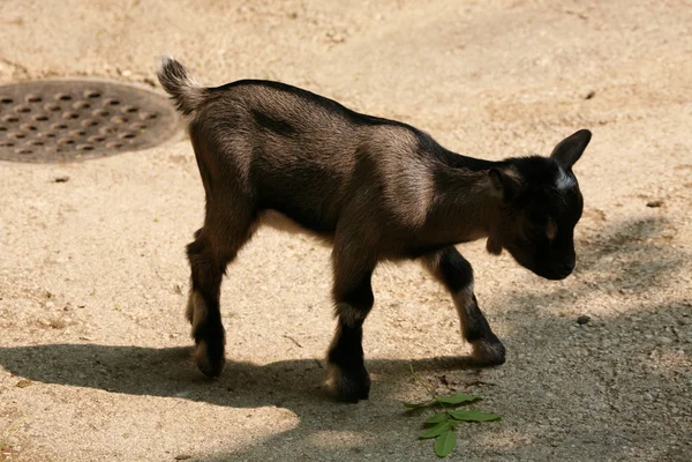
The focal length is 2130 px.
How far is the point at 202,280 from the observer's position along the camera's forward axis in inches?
475

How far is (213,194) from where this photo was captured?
38.4ft

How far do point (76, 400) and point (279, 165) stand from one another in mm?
1651

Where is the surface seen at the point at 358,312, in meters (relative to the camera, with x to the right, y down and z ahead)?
(0.06, 0.43, 11.24)

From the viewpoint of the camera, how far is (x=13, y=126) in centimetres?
1741

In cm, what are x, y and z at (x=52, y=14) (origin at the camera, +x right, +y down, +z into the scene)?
(-279, -206, 2027)

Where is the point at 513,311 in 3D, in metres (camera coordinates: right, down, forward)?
(1.03, 0.49, 13.06)

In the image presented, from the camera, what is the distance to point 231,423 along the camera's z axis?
11.0m

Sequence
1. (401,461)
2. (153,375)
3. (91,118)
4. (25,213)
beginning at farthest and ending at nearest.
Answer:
(91,118) → (25,213) → (153,375) → (401,461)

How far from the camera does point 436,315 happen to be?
520 inches

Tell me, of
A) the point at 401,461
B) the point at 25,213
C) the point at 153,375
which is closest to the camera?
the point at 401,461

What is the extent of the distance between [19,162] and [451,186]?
19.6 feet

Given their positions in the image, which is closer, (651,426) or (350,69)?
(651,426)

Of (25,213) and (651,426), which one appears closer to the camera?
(651,426)

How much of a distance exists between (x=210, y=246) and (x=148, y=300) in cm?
160

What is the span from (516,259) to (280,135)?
148cm

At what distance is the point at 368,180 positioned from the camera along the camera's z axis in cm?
1117

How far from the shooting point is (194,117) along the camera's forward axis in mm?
11883

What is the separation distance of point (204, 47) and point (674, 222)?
679 centimetres

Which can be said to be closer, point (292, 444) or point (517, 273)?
point (292, 444)

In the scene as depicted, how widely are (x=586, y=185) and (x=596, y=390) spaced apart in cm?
435

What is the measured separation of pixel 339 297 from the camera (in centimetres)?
1133

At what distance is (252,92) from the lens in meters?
11.7
